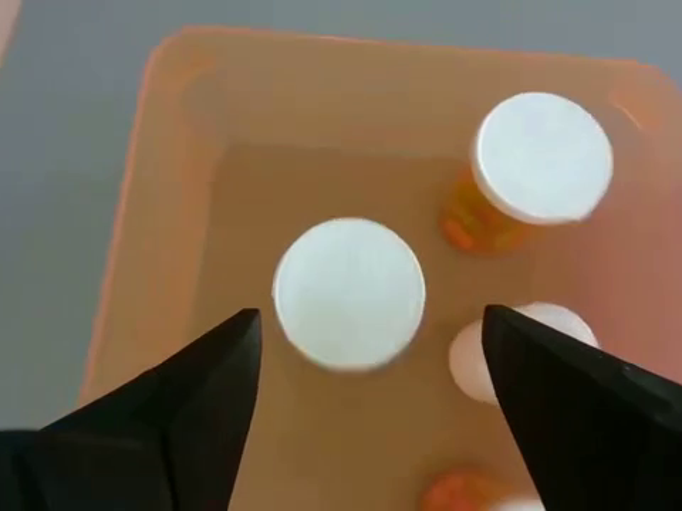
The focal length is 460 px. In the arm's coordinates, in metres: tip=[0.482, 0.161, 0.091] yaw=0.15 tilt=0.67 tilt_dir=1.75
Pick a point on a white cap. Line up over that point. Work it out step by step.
White cap: pixel (542, 144)
Spot straight below the gripper: (368, 359)
Gap right in the image ≈ 0.055 m
Gap up in the image ≈ 0.062 m
Image right, in the arm's axes = (cos(yaw), sin(yaw)) = (cos(0.15), sin(0.15)) = (0.989, 0.149)
Image up, in the arm's axes = (-sin(yaw), cos(yaw)) = (-0.149, 0.989)
Move = gap right × image right + gap up × image up = 0.055 × (0.989, 0.149) + 0.062 × (-0.149, 0.989) = (0.045, 0.070) m
Goal = tip + move = (0.482, 0.161) + (0.045, 0.070) = (0.527, 0.231) m
Distance to move = √(0.045² + 0.070²) = 0.083 m
Already lined up (within 0.02 m)? 0.083 ≥ 0.02, so no
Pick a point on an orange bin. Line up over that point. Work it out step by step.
Orange bin: pixel (301, 129)
Spot straight below the gripper: (368, 359)
Gap right in the image ≈ -0.028 m
Gap up in the image ≈ 0.097 m
Image right, in the arm's axes = (cos(yaw), sin(yaw)) = (cos(0.15), sin(0.15)) = (0.989, 0.149)
Image up, in the arm's axes = (-sin(yaw), cos(yaw)) = (-0.149, 0.989)
Move = gap right × image right + gap up × image up = -0.028 × (0.989, 0.149) + 0.097 × (-0.149, 0.989) = (-0.042, 0.092) m
Goal = tip + move = (0.482, 0.161) + (-0.042, 0.092) = (0.440, 0.253) m
Distance to move = √((-0.042)² + 0.092²) = 0.101 m
Already lined up (within 0.02 m)? 0.101 ≥ 0.02, so no
